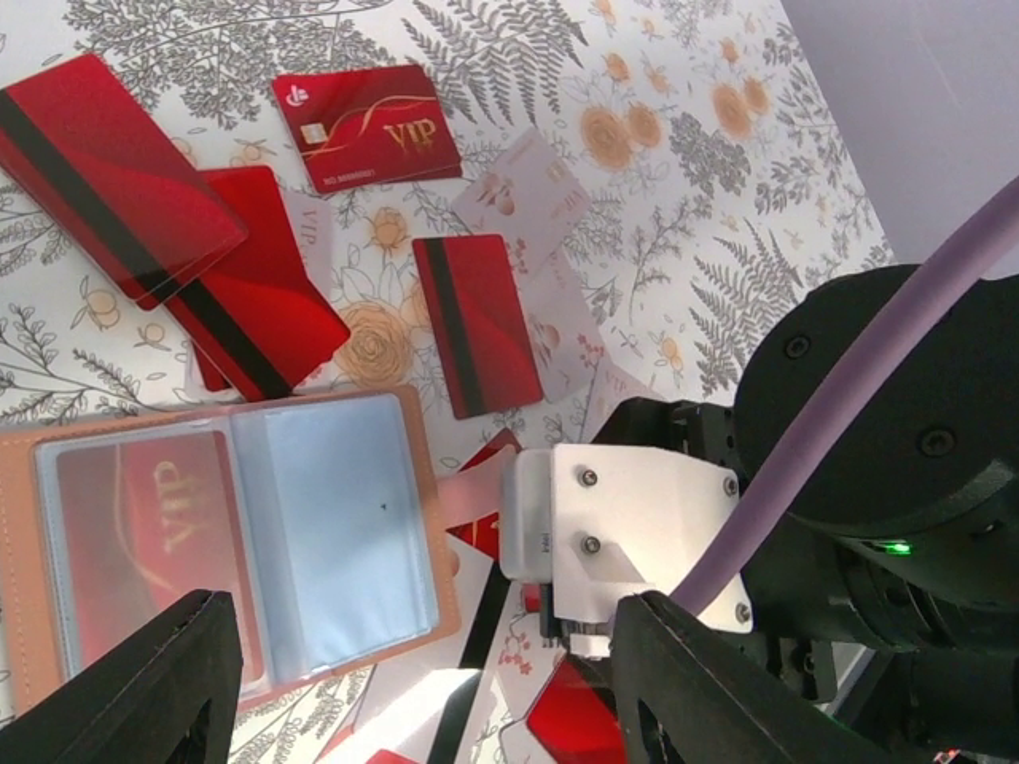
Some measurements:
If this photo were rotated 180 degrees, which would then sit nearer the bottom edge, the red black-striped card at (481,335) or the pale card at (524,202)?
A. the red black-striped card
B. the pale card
B

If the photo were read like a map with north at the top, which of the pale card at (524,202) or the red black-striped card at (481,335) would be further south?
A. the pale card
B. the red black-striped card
B

